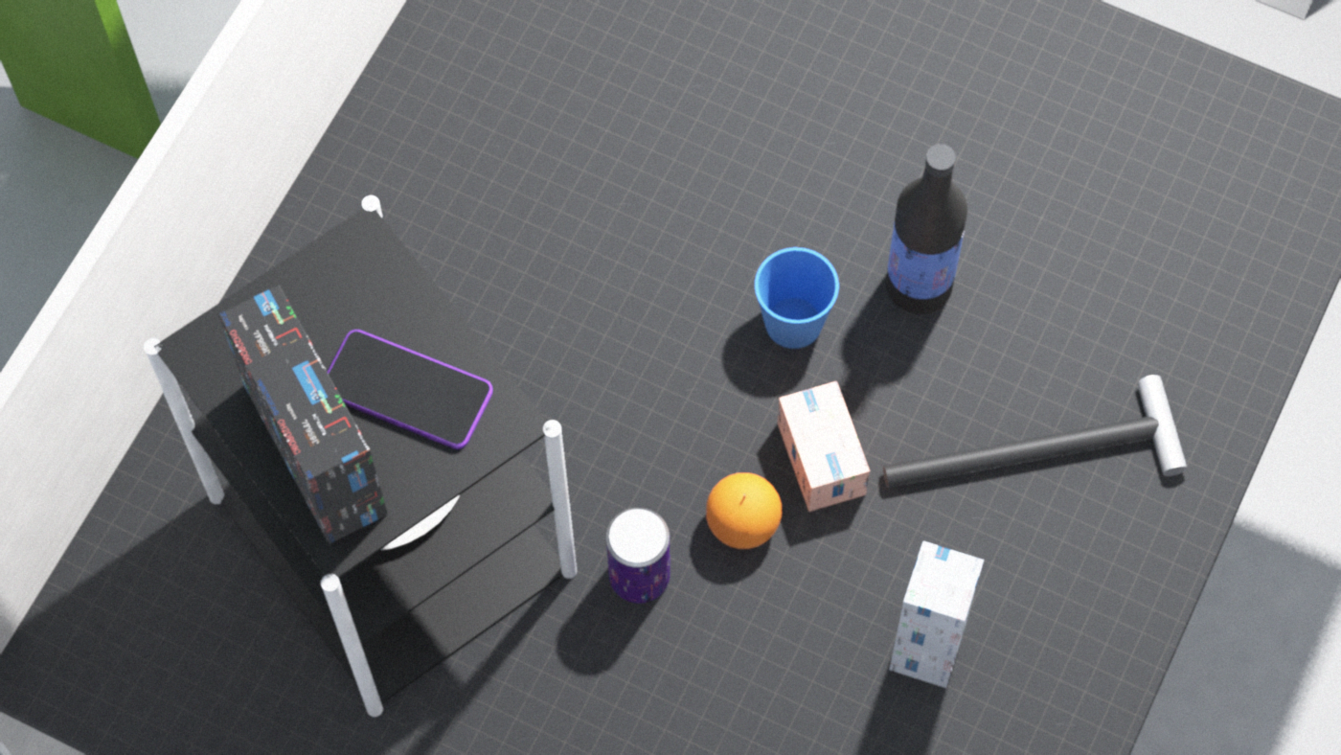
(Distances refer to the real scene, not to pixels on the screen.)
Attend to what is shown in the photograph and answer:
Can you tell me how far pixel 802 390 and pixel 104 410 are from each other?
76.1cm

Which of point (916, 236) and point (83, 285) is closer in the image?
point (83, 285)

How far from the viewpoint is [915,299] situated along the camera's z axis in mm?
3092

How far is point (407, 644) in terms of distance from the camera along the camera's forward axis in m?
2.965

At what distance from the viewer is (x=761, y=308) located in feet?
9.965

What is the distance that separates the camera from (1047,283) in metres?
3.140

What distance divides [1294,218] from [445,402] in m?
1.086

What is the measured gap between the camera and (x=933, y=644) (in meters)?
2.838

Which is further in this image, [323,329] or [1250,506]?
[1250,506]

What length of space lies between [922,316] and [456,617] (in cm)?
62.6

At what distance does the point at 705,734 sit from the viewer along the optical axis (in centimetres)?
292.8

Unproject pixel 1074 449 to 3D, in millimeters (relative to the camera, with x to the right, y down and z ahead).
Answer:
(442, 79, 3037)

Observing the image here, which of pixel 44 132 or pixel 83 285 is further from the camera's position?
pixel 44 132

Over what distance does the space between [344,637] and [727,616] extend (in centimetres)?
47.1

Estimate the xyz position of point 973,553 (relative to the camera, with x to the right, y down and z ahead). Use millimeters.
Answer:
(329, 191, 3009)

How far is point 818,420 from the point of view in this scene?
299.7 cm

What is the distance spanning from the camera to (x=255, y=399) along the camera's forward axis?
2596 millimetres
